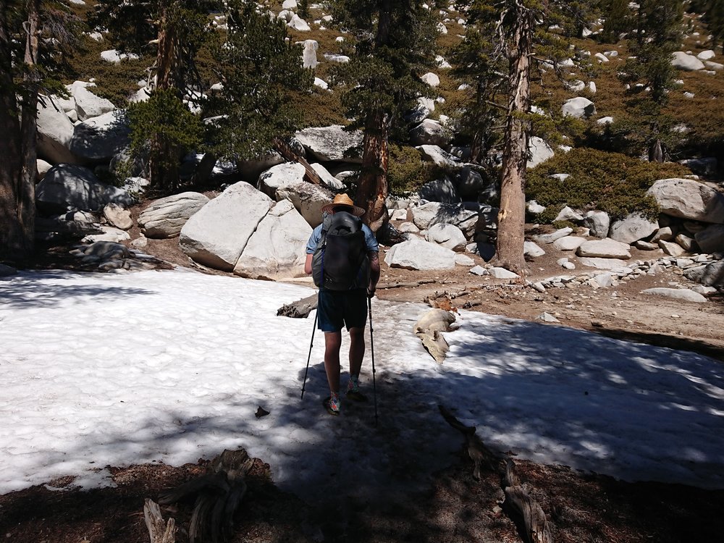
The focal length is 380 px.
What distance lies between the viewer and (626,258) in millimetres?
13906

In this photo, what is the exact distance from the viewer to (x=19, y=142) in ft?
34.9

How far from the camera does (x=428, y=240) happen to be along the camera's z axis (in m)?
16.2

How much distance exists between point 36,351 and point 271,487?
3963 millimetres

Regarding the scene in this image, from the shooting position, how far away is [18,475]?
2.64 metres

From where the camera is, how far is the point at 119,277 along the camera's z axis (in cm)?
966

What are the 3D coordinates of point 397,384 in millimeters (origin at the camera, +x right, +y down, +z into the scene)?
(457, 1464, 5004)

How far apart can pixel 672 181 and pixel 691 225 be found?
1.91 metres

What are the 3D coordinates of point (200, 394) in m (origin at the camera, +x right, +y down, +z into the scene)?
(-1.82, 1.40, 4.35)

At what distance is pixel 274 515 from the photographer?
2.58 metres

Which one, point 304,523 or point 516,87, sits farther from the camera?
point 516,87

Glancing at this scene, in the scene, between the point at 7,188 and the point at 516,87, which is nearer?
the point at 7,188

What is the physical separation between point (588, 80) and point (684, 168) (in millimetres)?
19516

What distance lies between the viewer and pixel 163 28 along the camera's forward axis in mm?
14328

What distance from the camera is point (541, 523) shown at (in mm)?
2395

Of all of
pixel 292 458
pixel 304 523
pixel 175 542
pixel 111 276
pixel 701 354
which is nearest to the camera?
pixel 175 542

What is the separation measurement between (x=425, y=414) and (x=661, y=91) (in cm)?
2655

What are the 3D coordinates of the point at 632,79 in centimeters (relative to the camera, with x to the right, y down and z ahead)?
(1685, -1198, 2397)

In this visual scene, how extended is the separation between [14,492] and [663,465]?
4740 mm

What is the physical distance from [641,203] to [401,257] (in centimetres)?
972

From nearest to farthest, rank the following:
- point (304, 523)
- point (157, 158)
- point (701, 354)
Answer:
point (304, 523), point (701, 354), point (157, 158)

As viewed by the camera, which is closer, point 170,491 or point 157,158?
point 170,491

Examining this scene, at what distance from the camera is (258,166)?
58.2 feet
